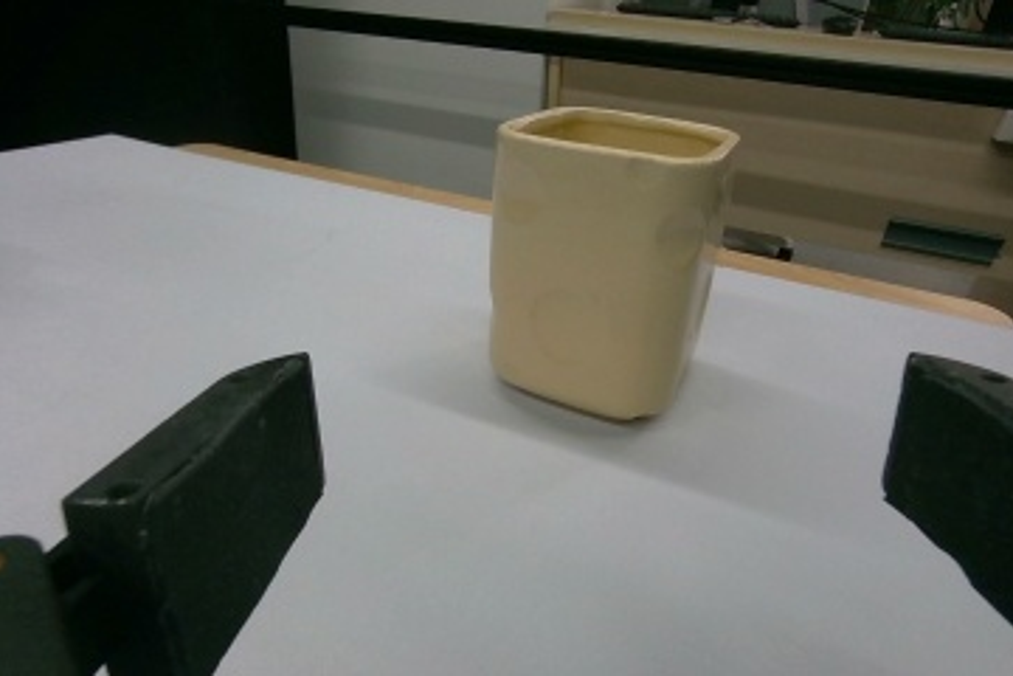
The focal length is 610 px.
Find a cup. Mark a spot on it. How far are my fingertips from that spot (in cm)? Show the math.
Where the fingertips would meet: pixel (596, 373), depth ≈ 11.2 cm
Cup: pixel (609, 176), depth ≈ 20.2 cm
Ahead = object depth - fingertip depth = 20.2 - 11.2 = 9.0 cm
Right of the fingertips ≈ 1.2 cm
Down from the fingertips ≈ -6.0 cm
Straight-line distance = √(ahead² + right² + down²) = √(9.0² + 1.2² + (-6.0)²) = 10.9 cm
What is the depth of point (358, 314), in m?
0.321
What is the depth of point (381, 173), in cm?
174.5
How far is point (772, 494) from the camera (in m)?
0.223
